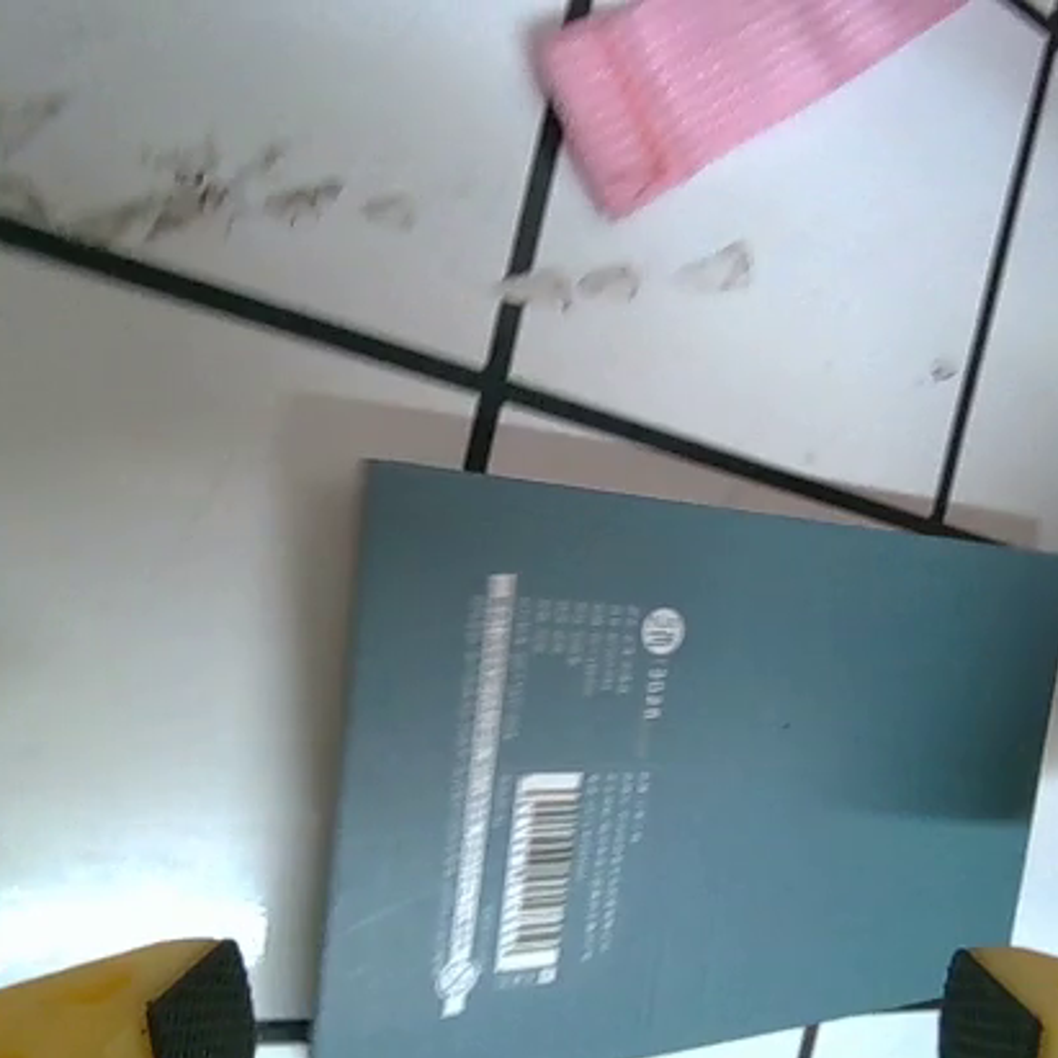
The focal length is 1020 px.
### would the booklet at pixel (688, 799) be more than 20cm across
no

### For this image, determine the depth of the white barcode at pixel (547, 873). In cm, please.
15.3cm, roughly.

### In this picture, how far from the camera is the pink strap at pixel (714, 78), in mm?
It's roughly 159mm from the lens.

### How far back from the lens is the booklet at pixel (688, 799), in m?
0.165m.

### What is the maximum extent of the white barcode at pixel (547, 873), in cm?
Maybe 3.1cm.

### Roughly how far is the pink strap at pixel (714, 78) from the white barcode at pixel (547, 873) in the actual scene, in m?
Straight line: 0.126m.

